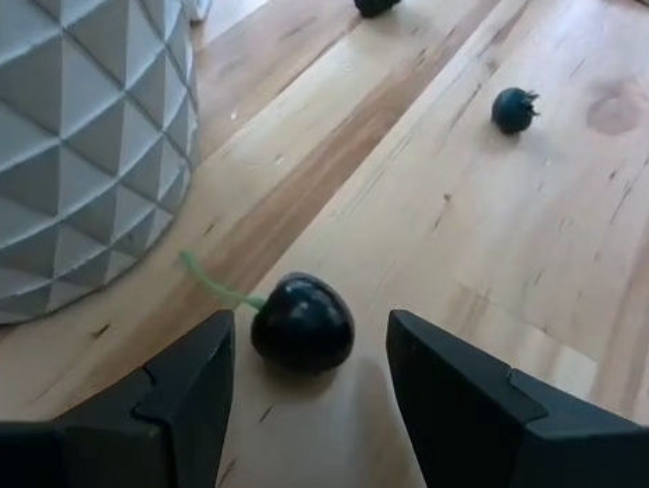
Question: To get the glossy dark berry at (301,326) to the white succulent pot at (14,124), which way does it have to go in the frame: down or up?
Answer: up

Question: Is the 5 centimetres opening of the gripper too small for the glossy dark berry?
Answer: no

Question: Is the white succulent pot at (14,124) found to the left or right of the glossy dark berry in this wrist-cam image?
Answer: left

